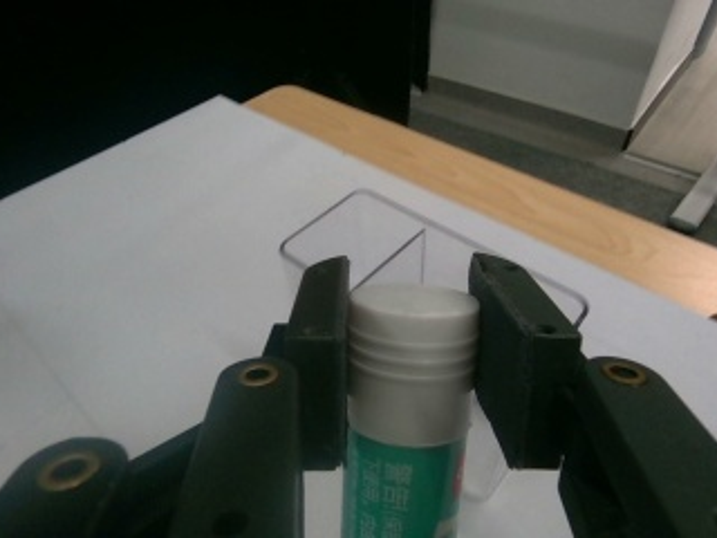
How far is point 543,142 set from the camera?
1694mm

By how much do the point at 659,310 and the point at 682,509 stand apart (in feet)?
1.056

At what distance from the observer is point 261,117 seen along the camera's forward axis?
53.0 cm

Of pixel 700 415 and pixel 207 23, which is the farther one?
pixel 207 23

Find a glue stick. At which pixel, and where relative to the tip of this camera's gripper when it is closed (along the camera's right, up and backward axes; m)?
(408, 413), offset (-0.002, -0.020, 0.024)

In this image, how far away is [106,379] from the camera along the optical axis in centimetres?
30.6

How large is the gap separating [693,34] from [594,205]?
2.043 metres

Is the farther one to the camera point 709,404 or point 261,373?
point 709,404

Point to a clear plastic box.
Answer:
(386, 229)

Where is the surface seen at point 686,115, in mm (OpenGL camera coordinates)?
(1217, 569, -1771)

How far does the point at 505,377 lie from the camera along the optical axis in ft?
0.267

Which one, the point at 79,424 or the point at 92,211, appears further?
the point at 92,211

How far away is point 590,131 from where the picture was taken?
1660 mm

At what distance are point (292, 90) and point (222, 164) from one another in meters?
0.200

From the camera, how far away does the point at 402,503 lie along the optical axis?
90 millimetres

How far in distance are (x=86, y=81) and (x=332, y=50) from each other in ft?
2.388

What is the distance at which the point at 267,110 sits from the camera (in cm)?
58.3

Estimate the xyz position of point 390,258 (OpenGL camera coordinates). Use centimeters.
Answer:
(1.6, 0.5, -23.6)

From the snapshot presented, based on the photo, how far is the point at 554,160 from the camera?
5.300 feet
